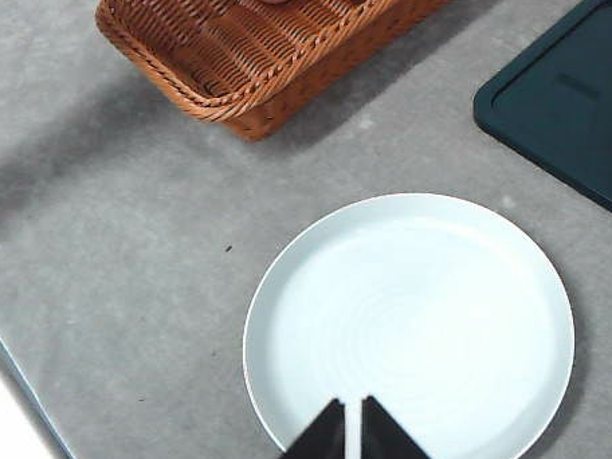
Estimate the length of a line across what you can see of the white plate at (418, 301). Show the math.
True size ≈ 18.5 cm
Edges: (245, 345), (574, 337)
Apparent size = √((574 - 245)² + (345 - 337)²) = 329 px
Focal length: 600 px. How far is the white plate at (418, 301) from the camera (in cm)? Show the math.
Depth = focal length · true size / apparent size = 600 · 18.5 / 329 = 33.7 cm
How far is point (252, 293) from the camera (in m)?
0.393
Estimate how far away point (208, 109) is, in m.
0.395
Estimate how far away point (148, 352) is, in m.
0.386
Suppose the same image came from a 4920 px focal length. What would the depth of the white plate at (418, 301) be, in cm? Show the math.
Depth = focal length · true size / apparent size = 4920 · 18.5 / 329 = 276.7 cm
